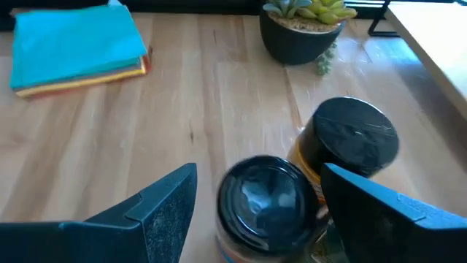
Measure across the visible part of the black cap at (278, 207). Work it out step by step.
Physical size ≈ 4.3 cm
Endpoints: (218, 198), (316, 213)
Size in the image = √((316 − 218)² + (213 − 198)²) = 99 px
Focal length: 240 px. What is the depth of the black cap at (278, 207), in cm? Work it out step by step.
Depth = focal length × physical size / size in the image = 240 × 4.3 / 99 = 10.4 cm
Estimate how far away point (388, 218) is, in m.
0.065
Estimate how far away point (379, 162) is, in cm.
11.0
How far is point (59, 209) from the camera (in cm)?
18.7
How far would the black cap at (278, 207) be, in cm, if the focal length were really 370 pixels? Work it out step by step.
Depth = focal length × physical size / size in the image = 370 × 4.3 / 99 = 16.1 cm
